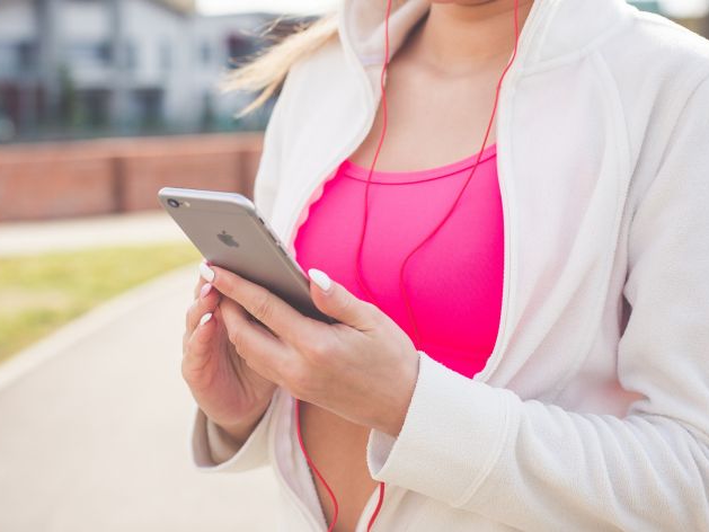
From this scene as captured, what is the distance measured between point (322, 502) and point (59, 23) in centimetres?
5758

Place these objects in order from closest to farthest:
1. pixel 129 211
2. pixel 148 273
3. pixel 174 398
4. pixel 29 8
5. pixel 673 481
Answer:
1. pixel 673 481
2. pixel 174 398
3. pixel 148 273
4. pixel 129 211
5. pixel 29 8

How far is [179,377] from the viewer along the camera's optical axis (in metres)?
6.34

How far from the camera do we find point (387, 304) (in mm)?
1507

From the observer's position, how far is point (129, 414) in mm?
5731

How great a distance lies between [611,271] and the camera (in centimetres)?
137

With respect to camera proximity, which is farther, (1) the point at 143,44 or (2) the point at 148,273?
(1) the point at 143,44

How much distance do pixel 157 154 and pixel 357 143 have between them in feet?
55.0

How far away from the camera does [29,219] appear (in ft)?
53.9

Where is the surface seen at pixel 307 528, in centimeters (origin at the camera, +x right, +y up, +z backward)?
(-8, -42, -159)

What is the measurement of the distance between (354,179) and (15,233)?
14056 millimetres

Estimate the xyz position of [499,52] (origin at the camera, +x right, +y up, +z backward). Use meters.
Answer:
(0.24, 0.35, -1.62)

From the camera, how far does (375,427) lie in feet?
4.31

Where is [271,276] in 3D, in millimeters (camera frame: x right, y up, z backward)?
(-108, -14, -1280)

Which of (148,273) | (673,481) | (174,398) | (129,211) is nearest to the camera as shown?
(673,481)

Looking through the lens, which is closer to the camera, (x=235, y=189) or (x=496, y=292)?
(x=496, y=292)

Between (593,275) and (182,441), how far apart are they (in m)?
4.19

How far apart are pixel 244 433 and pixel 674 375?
741 mm

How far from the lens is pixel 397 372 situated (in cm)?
126

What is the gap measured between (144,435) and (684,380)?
4.47 meters

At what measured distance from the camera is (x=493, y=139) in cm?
151

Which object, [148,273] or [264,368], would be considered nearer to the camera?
[264,368]

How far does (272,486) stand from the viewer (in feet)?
15.4
